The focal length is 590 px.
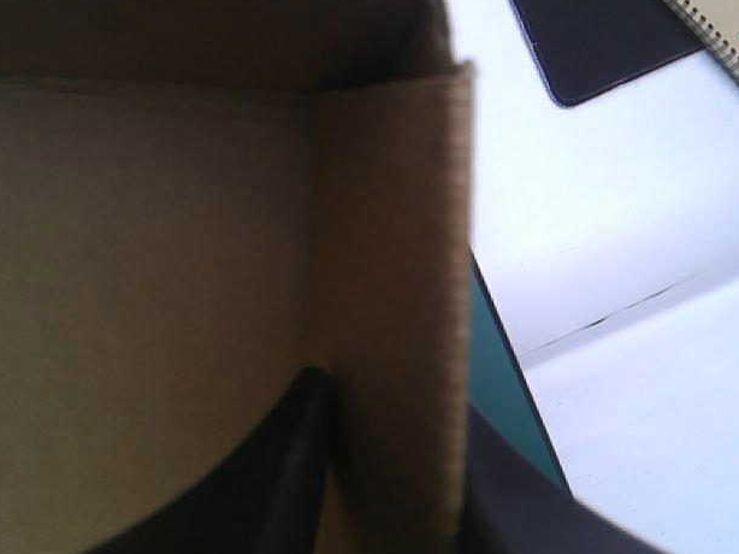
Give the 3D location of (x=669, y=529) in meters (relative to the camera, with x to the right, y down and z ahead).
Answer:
(0.164, 0.138, 0.335)

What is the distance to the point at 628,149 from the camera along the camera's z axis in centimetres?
37.8

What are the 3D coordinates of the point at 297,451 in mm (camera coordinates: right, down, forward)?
(-10, 25, 88)

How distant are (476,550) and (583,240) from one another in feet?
1.072

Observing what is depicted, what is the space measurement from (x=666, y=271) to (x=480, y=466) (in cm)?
33.2

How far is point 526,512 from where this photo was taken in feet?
0.238

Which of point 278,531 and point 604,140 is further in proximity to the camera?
point 604,140

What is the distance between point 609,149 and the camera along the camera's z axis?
377 millimetres

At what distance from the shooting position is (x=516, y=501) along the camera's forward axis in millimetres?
75

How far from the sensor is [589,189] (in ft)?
1.224

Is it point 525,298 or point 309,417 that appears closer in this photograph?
point 309,417

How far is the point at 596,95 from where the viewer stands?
37.7cm

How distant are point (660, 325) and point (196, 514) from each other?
33.6 cm

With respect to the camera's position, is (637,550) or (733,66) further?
(733,66)

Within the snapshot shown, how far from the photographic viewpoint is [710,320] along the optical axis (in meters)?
0.351

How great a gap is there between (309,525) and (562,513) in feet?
0.139

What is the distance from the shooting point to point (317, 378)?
0.112 m

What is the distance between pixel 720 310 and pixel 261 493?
354 millimetres

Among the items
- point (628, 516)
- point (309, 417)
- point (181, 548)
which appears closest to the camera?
point (181, 548)

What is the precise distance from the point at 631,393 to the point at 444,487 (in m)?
0.298

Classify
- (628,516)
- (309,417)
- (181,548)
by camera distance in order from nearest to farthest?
(181,548) < (309,417) < (628,516)

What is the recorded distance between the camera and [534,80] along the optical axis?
37.9 cm

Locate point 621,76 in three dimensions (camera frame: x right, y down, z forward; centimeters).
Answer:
(16.2, -12.9, 38.2)
